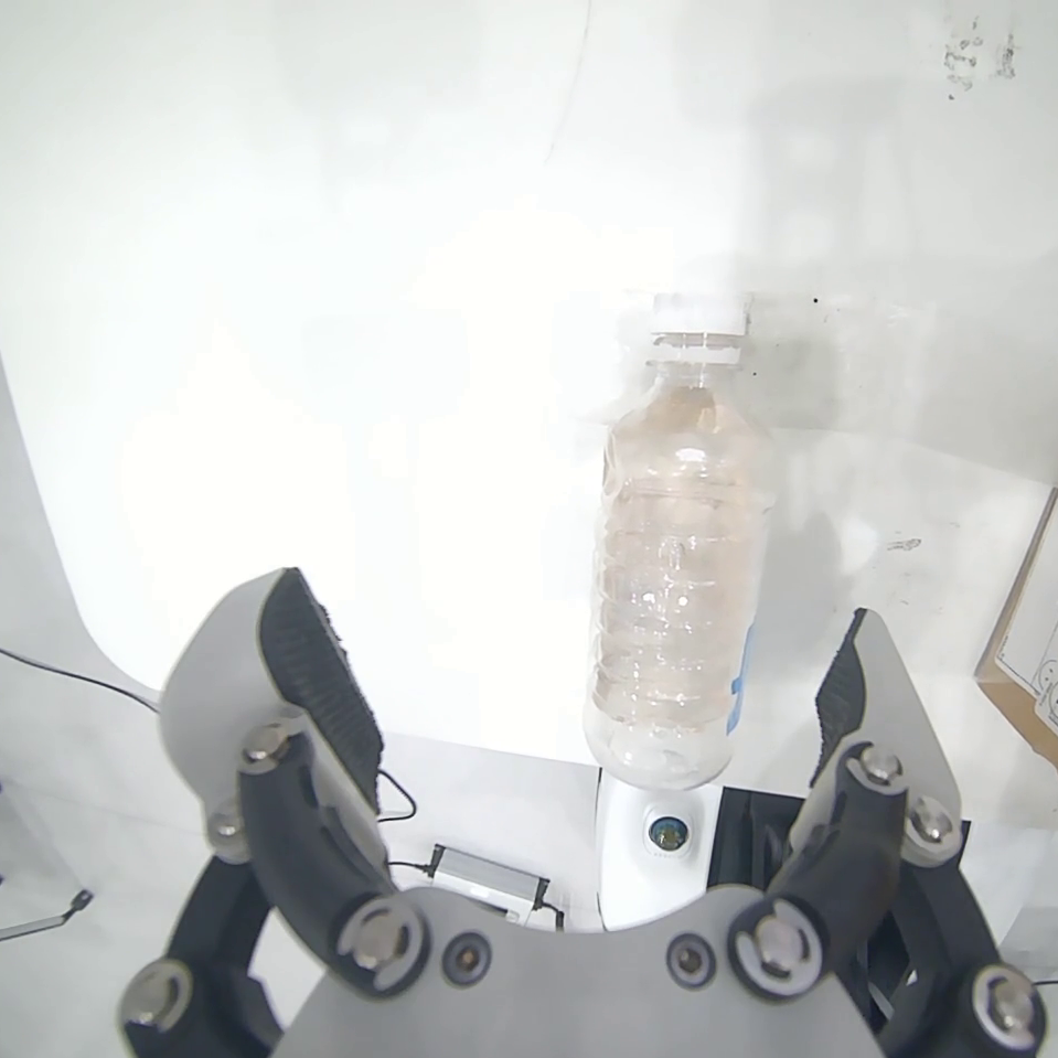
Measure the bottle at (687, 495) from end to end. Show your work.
Physical size ≈ 17.4 cm
Edges: (659, 787), (707, 296)
Size in pixels = sqrt((707 - 659)^2 + (787 - 296)^2) = 493 px
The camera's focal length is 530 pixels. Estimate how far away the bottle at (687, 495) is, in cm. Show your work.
Distance from the camera = focal length * physical size / size in pixels = 530 * 17.4 / 493 = 18.7 cm
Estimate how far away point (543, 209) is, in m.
0.185
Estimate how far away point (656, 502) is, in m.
0.175
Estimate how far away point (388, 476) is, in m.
0.237
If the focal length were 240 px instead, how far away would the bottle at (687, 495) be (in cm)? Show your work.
Distance from the camera = focal length * physical size / size in pixels = 240 * 17.4 / 493 = 8.5 cm
